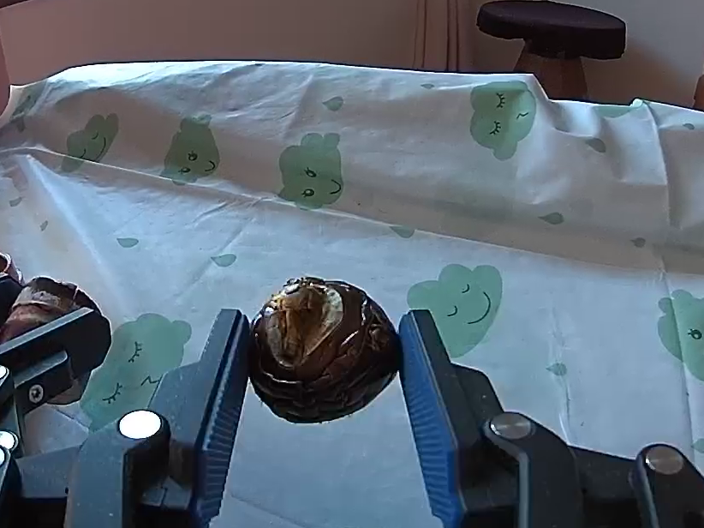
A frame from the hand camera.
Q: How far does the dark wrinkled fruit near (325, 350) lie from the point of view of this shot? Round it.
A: Around 4 inches
